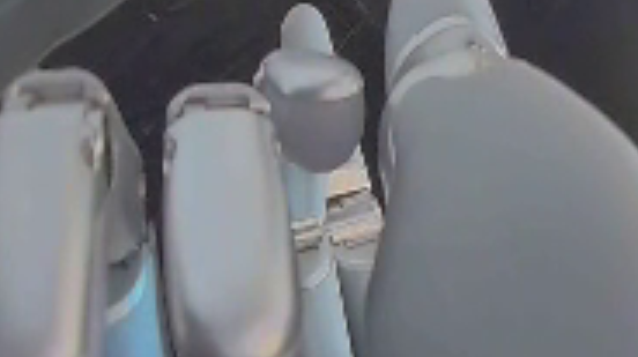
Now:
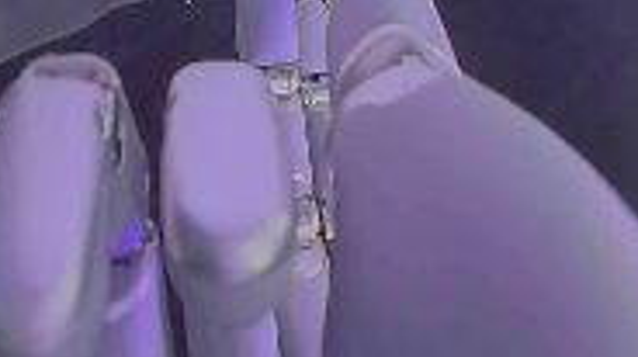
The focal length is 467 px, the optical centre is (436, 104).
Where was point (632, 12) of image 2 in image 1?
out of view
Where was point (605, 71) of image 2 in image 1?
out of view
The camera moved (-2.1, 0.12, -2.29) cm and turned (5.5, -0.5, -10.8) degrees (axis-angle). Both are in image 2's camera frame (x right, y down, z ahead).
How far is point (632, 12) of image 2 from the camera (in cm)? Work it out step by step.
Same point in image 1: out of view, so can't triangulate
Depth ≈ 95.3 cm
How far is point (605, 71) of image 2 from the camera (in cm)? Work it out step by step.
Same point in image 1: out of view, so can't triangulate
Depth ≈ 99.8 cm
